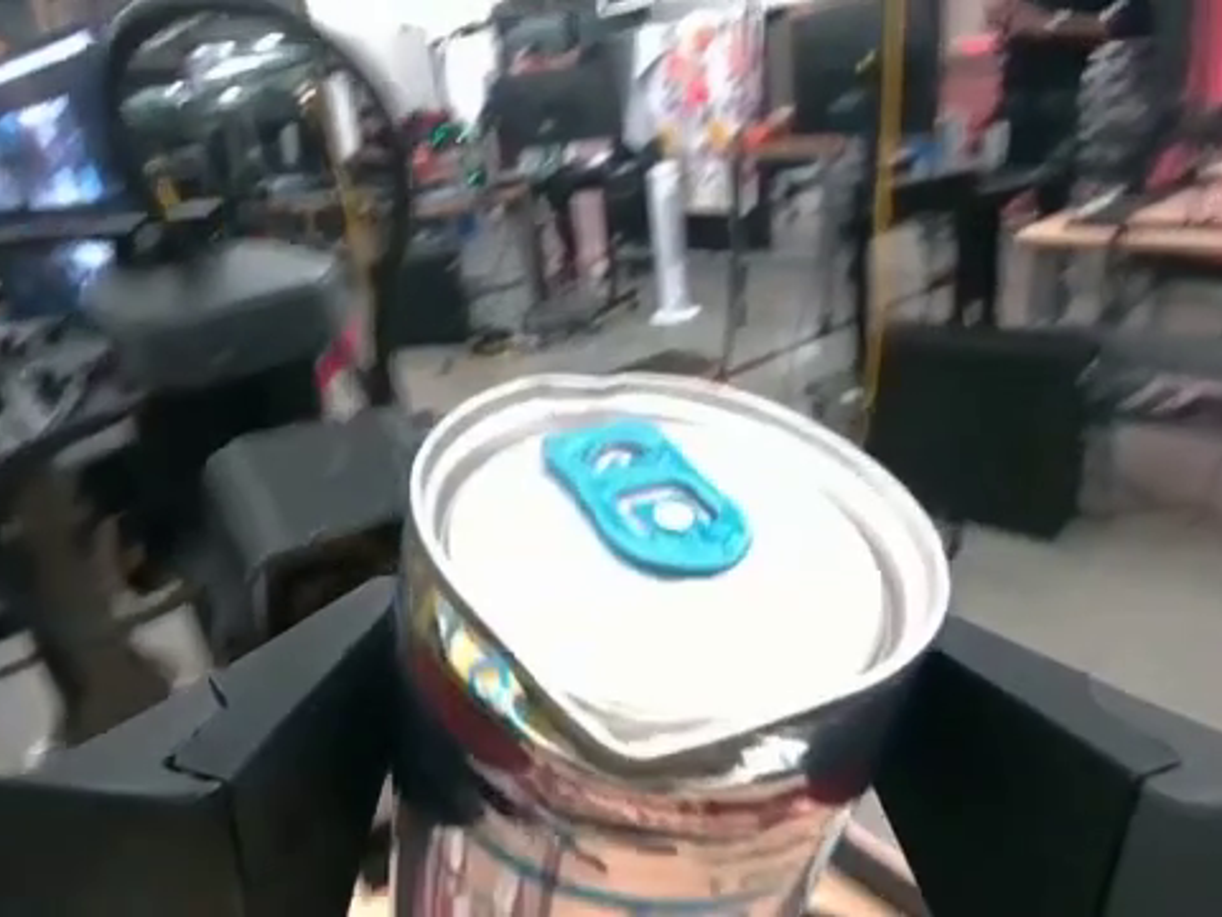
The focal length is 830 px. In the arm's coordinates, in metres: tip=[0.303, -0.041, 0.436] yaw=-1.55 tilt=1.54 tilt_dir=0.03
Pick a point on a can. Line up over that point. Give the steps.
Can: pixel (675, 574)
Going straight down, the gripper lands at: (627, 604)
Gap right in the image ≈ 0.004 m
Gap up in the image ≈ -0.025 m (measured parallel to the ground, though from here the point appears above the landing spot)
Image right, in the arm's axes = (cos(yaw), sin(yaw)) = (cos(-1.55), sin(-1.55)) = (0.021, -1.000)
Image up, in the arm's axes = (-sin(yaw), cos(yaw)) = (1.000, 0.021)
Move = gap right × image right + gap up × image up = 0.004 × (0.021, -1.000) + (-0.025) × (1.000, 0.021) = (-0.025, -0.005) m
Goal = tip + move = (0.303, -0.041) + (-0.025, -0.005) = (0.278, -0.046) m
Distance to move = √((-0.025)² + (-0.005)²) = 0.025 m
Lined up before the move (within 0.02 m)? 0.025 ≥ 0.02, so no
